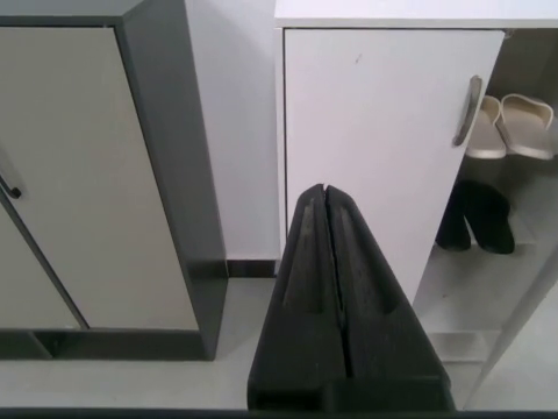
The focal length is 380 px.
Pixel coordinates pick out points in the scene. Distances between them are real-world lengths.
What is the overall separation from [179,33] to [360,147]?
361mm

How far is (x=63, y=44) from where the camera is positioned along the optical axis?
1.452 feet

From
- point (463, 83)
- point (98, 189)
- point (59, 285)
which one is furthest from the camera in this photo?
point (59, 285)

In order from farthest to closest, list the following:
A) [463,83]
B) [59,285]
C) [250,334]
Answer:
[250,334]
[59,285]
[463,83]

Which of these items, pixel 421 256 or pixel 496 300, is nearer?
pixel 421 256

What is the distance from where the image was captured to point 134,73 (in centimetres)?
46.5

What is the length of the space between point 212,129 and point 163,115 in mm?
244

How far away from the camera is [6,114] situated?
1.642 feet

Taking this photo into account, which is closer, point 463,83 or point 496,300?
point 463,83

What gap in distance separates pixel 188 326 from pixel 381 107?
58.8cm

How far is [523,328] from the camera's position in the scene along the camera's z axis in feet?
2.428

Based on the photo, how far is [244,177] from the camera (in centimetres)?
87.3

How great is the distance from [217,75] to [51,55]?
326 millimetres

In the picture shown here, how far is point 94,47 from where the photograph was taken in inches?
17.47

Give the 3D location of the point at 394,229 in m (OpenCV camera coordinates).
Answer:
(0.187, 0.033, 0.606)

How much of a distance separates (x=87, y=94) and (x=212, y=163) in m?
0.386

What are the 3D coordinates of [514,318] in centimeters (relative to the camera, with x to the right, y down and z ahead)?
(48.7, 22.5, 75.9)

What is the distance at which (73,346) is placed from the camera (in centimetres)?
91.7

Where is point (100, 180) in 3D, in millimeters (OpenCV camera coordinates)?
(-260, -41, 566)

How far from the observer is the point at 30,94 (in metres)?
0.482

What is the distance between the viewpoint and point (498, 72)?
0.700 meters
